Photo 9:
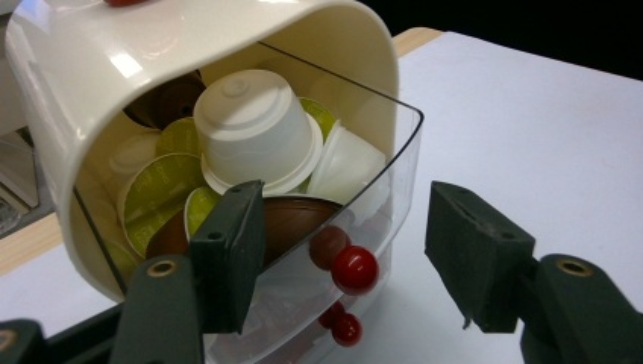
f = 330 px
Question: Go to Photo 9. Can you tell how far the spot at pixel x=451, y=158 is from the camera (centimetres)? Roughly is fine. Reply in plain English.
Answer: Roughly 34 cm.

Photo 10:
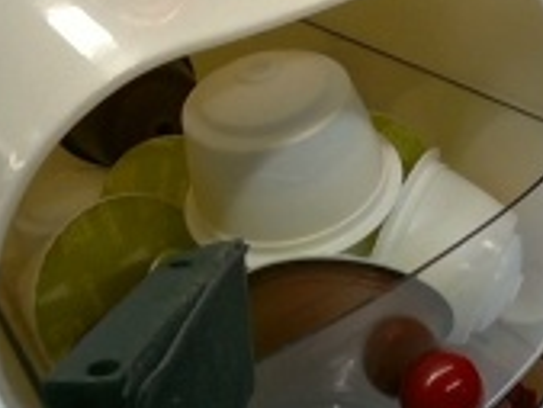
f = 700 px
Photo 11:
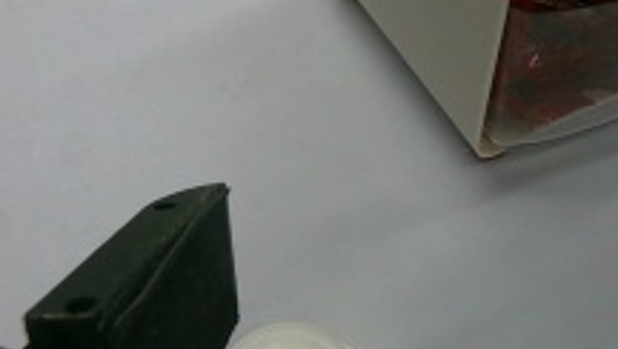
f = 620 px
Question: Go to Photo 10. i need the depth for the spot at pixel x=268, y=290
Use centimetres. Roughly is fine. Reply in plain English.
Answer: 15 cm or so.

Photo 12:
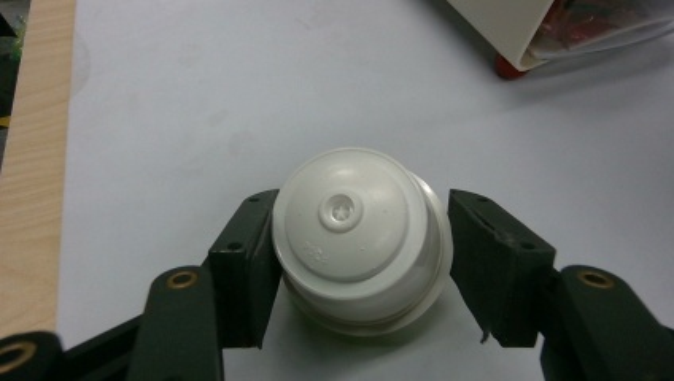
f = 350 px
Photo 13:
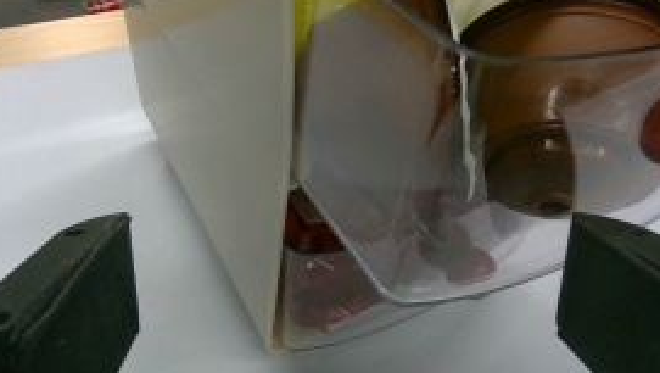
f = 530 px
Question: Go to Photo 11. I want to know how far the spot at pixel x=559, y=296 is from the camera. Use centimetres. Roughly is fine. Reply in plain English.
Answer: Somewhere near 20 cm.

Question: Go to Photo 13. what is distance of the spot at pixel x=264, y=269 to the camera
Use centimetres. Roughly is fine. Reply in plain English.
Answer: Around 16 cm.

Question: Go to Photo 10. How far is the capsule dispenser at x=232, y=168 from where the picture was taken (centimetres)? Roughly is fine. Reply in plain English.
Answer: Maybe 15 cm.

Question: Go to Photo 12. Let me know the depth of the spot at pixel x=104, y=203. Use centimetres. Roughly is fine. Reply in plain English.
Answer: Estimated at 13 cm.

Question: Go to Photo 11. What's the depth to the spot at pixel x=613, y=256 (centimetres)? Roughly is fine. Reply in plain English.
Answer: I'd estimate 20 cm.

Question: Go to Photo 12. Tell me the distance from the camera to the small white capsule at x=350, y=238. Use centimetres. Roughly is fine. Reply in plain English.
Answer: 8 cm, roughly.

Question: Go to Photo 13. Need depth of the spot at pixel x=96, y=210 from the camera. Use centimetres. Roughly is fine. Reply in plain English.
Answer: About 25 cm from the camera.

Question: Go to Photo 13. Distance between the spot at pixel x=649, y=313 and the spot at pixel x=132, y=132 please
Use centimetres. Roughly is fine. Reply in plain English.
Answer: It comes to 27 cm.

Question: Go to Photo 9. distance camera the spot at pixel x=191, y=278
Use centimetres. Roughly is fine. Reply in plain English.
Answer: Approximately 6 cm.

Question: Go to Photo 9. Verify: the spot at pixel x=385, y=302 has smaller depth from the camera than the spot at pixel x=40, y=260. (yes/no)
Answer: Yes

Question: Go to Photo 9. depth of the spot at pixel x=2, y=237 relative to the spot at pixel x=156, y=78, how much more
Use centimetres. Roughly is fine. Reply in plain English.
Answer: Close to 123 cm.

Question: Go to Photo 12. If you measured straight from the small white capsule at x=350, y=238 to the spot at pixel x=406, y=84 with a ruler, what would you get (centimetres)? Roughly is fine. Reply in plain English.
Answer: Best guess: 11 cm.

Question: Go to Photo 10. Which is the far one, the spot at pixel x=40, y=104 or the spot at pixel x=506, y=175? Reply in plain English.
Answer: That's the spot at pixel x=506, y=175.

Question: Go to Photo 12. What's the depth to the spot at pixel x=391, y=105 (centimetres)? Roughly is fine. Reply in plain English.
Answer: 16 cm.

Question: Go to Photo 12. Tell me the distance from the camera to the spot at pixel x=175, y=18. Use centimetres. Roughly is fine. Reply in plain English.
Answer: Estimated at 20 cm.

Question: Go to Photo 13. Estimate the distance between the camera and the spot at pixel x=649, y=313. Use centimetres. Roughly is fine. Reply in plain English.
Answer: About 8 cm from the camera.

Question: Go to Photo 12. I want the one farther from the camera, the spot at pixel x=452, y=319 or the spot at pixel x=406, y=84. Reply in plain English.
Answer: The spot at pixel x=406, y=84 is the more distant one.

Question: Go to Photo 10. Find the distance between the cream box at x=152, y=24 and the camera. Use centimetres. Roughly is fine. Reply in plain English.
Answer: It's roughly 12 cm from the lens.

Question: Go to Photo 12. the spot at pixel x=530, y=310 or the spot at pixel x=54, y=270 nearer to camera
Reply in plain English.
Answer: The spot at pixel x=530, y=310 is nearer the lens.

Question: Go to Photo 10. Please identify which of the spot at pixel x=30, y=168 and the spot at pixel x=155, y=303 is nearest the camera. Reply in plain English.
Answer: Going with the spot at pixel x=155, y=303.

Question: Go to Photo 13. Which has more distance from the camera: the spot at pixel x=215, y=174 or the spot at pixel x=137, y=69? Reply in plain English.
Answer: The spot at pixel x=137, y=69, by depth.

